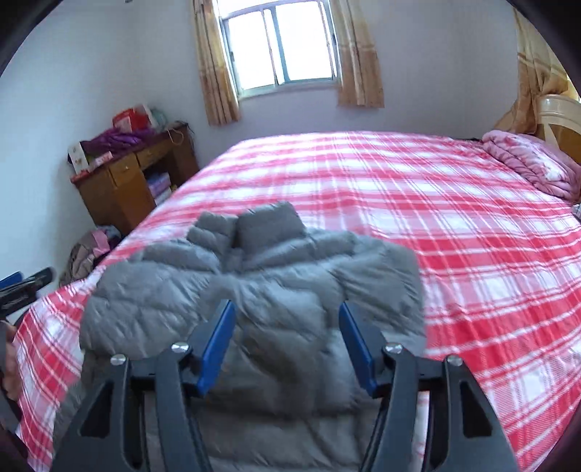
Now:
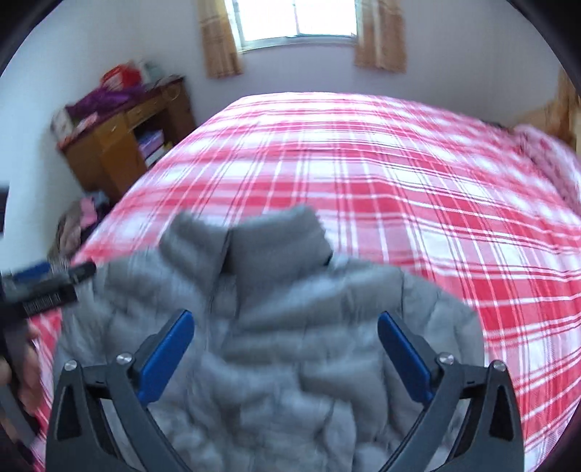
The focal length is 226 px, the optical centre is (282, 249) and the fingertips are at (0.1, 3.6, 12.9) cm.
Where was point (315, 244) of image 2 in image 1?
[292, 222]
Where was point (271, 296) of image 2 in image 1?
[264, 253]
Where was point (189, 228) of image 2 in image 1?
[208, 221]
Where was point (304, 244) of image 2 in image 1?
[284, 222]
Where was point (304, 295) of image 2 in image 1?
[284, 248]
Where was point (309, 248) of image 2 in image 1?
[287, 224]
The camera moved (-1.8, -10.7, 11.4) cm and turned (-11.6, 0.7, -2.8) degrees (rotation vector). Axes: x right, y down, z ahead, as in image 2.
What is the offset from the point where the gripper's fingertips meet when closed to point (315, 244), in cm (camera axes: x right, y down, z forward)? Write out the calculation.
Match in image 1: (292, 222)
Lens distortion: small
Corrected for the turn = (292, 222) rotated by (11.6, -0.7, 2.8) degrees = (292, 174)
Shift in y = 174 − 244 = -70 px
Pixels from centre = 174 − 249 = -75 px
Depth = (focal length × move down − pixels from centre × move ahead) ÷ shift = (226 × (-10.7) − (-75) × 11.4) ÷ (-70) = (-2418.2 − (-855)) ÷ (-70) = -1563.2 ÷ (-70) = 22.3 cm
Right of the camera = (x − centre x) × depth ÷ focal length = (315 − 282) × 22.3 ÷ 226 = 3.3 cm
Down from the camera = (y − centre y) × depth ÷ focal length = (244 − 249) × 22.3 ÷ 226 = -0.5 cm
Offset = (right, down, depth) − fingertips = (3.3, -0.5, 22.3) − (0.1, 3.6, 12.9) = (3.2, -4.1, 9.4) cm
Is that point where the fingertips would close? no
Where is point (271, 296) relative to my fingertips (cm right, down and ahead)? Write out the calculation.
Match in image 1: (264, 253)
Lens distortion: small
Corrected for the turn = (264, 253) rotated by (11.6, -0.7, 2.8) degrees = (262, 206)
Shift in y = 206 − 296 = -90 px
Pixels from centre = 206 − 249 = -43 px
Depth = (focal length × move down − pixels from centre × move ahead) ÷ shift = (226 × (-10.7) − (-43) × 11.4) ÷ (-90) = (-2418.2 − (-490.2)) ÷ (-90) = -1928 ÷ (-90) = 21.4 cm
Right of the camera = (x − centre x) × depth ÷ focal length = (271 − 282) × 21.4 ÷ 226 = -1.0 cm
Down from the camera = (y − centre y) × depth ÷ focal length = (296 − 249) × 21.4 ÷ 226 = 4.5 cm
Offset = (right, down, depth) − fingertips = (-1.0, 4.5, 21.4) − (0.1, 3.6, 12.9) = (-1.1, 0.9, 8.5) cm
Is that point where the fingertips would close? no
